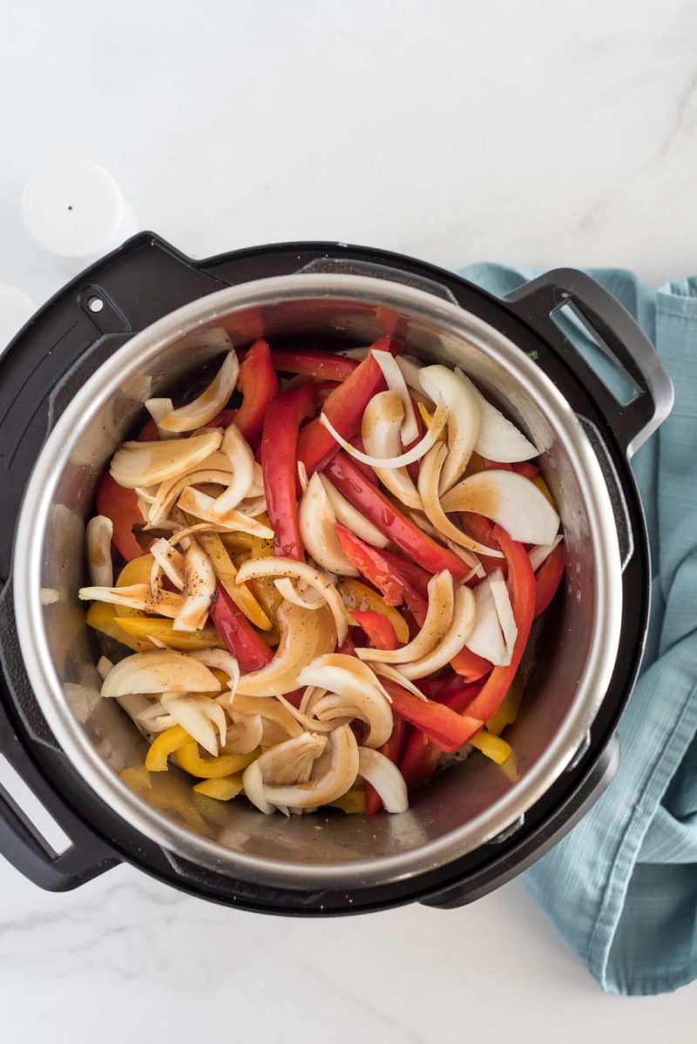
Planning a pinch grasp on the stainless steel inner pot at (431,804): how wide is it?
246 mm
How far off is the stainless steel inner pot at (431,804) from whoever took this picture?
597 mm
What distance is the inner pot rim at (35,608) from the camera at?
554 mm
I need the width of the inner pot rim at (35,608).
242 mm
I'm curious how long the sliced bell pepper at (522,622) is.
75 mm
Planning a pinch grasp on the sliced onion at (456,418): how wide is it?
20 mm
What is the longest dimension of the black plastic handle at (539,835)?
96 mm
